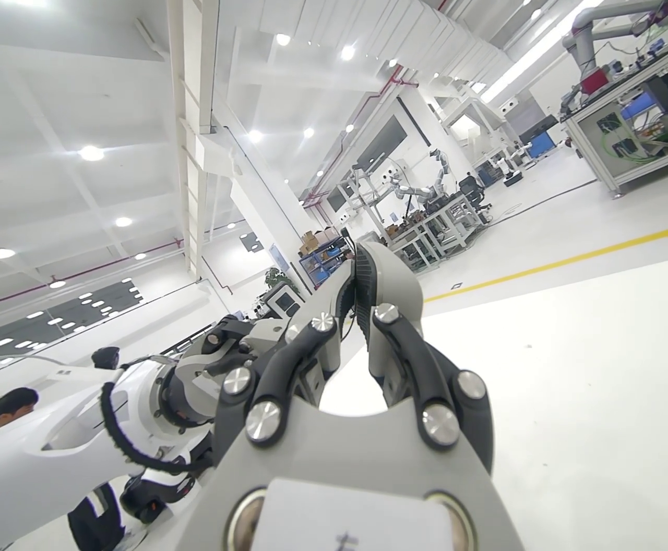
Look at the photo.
Q1. How far from the camera would you say the surface at (399,307) is (meters)?
A1. 0.10 m

Q2. How far from the camera would you say the surface at (513,186) is (meters)?
A2. 5.30 m

Q3. How far from the camera would you say the surface at (173,166) is (meters)?
A3. 5.21 m

Q4. How far from the camera would you say the surface at (524,288) is (meters)?
A4. 1.84 m

Q5. How far from the camera would you say the surface at (567,398) is (meters)?
A5. 0.27 m

Q6. How far from the camera would you say the surface at (507,454) is (meters)?
A6. 0.25 m

Q7. Camera-to-surface at (143,136) range (meters)?
A7. 4.40 m

Q8. Using depth, how far is the surface at (513,186) from the surface at (567,398) (meters)?
A8. 6.33 m

